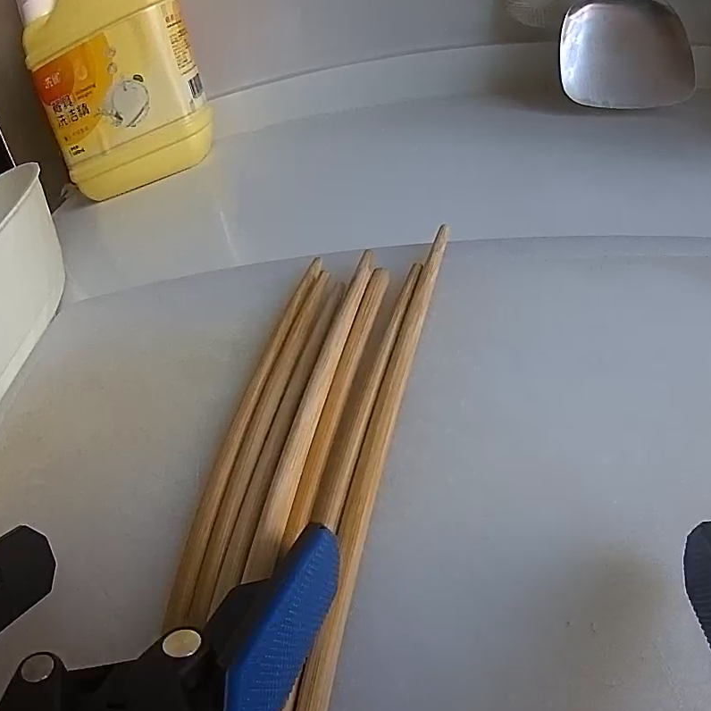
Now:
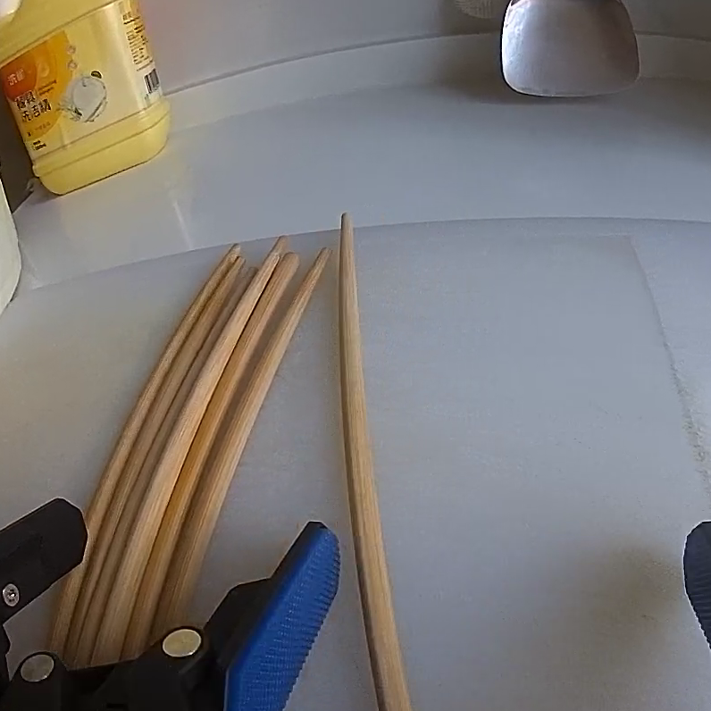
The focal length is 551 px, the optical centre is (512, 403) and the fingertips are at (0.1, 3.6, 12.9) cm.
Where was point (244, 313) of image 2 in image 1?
[343, 330]
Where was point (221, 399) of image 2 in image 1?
[331, 415]
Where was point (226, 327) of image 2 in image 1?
[326, 343]
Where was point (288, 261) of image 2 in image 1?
[379, 276]
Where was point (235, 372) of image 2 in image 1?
[341, 389]
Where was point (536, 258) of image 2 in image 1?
[628, 279]
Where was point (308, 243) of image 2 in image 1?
[397, 257]
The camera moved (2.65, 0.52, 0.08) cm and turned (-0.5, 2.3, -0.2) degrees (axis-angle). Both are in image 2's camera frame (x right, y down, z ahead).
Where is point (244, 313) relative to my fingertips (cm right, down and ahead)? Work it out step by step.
Match in image 1: (343, 330)
Lens distortion: too large to triangulate
Depth by eye: about 16.9 cm
Right of the camera: about -9.1 cm
Down from the camera: about -3.0 cm
Offset = (right, down, depth) - fingertips = (-9.1, -3.0, 16.9) - (0.1, 3.6, 12.9) = (-9.2, -6.6, 4.0) cm
Between the fingers? no
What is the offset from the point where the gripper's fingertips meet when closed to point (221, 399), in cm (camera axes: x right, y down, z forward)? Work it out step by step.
Match in image 1: (331, 415)
Lens distortion: too large to triangulate
Depth by eye: about 14.6 cm
Right of the camera: about -8.5 cm
Down from the camera: about -0.1 cm
Offset = (right, down, depth) - fingertips = (-8.5, -0.1, 14.6) - (0.1, 3.6, 12.9) = (-8.6, -3.7, 1.7) cm
Between the fingers? no
